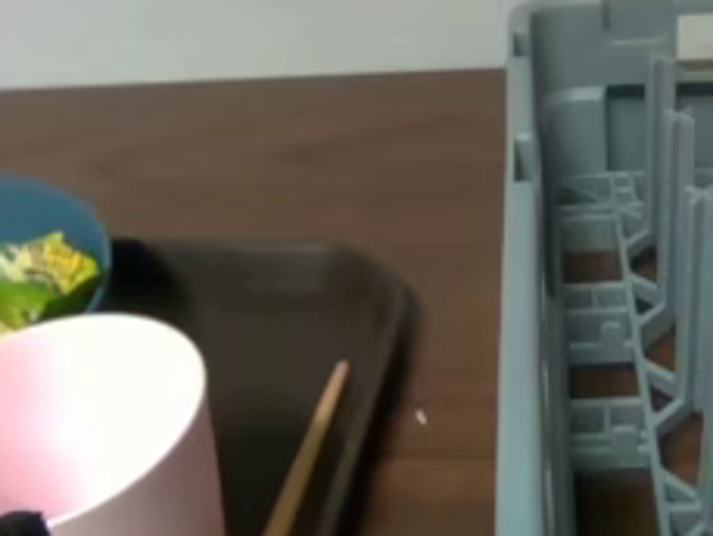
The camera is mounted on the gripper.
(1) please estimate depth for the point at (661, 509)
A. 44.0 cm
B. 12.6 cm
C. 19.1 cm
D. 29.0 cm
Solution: D. 29.0 cm
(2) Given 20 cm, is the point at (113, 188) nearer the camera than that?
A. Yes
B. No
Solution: B. No
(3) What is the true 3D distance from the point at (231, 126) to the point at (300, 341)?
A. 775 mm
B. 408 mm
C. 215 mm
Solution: C. 215 mm
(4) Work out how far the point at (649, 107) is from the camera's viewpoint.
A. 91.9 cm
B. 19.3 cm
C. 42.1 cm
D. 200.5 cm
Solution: C. 42.1 cm
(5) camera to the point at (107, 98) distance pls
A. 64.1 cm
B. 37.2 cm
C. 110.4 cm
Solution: A. 64.1 cm
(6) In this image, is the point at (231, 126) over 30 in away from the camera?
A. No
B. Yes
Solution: A. No
